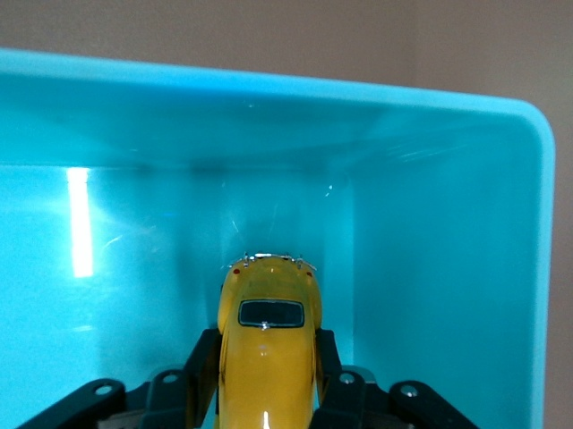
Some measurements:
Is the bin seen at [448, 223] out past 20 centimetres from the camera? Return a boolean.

false

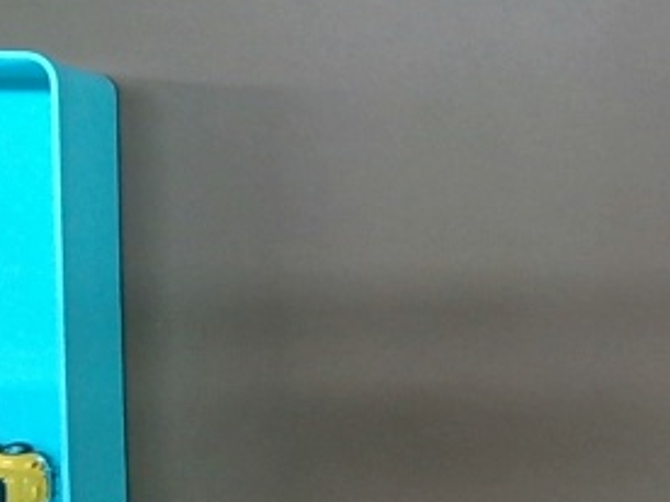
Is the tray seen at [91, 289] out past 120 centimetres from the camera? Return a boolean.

false

